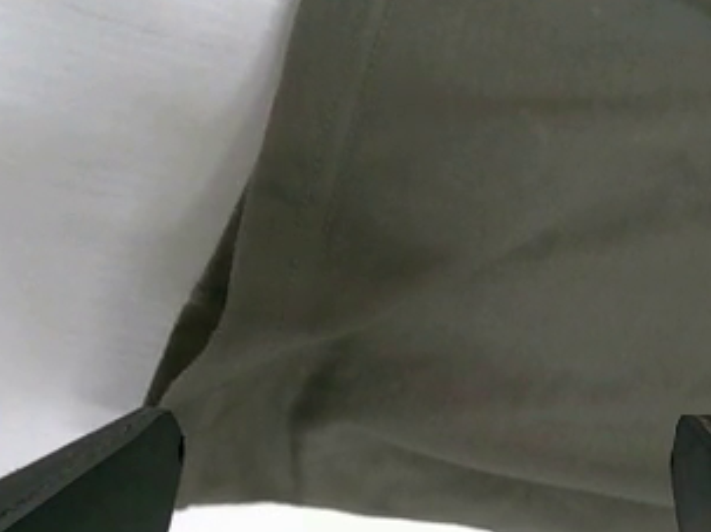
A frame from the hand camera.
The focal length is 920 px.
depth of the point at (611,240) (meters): 0.242
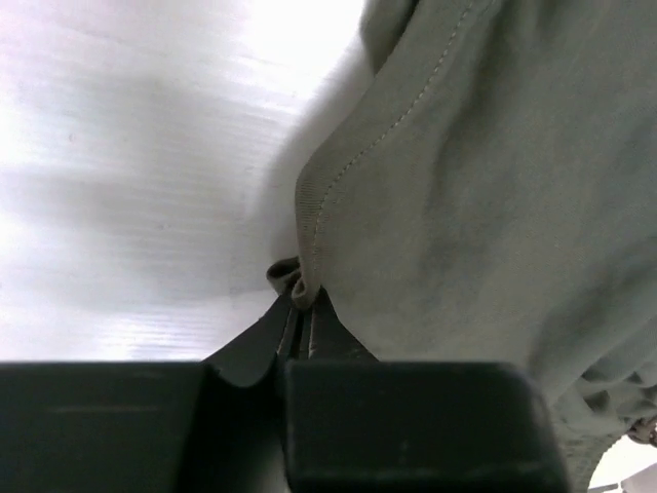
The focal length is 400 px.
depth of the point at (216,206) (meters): 0.125
